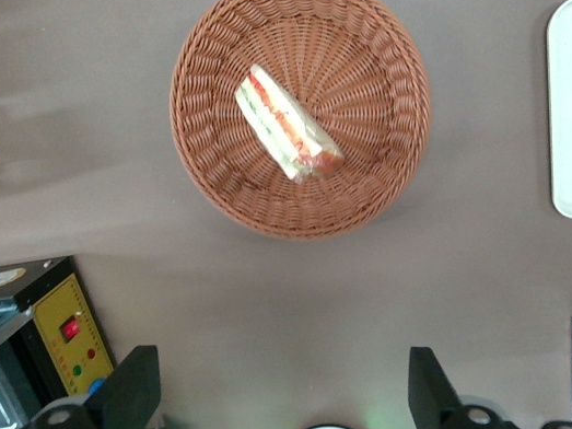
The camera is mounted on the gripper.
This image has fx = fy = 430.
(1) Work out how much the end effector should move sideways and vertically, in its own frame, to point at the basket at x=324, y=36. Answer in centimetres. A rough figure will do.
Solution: 2 centimetres right / 20 centimetres up.
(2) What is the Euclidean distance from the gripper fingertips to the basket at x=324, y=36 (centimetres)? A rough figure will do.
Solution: Around 42 centimetres.
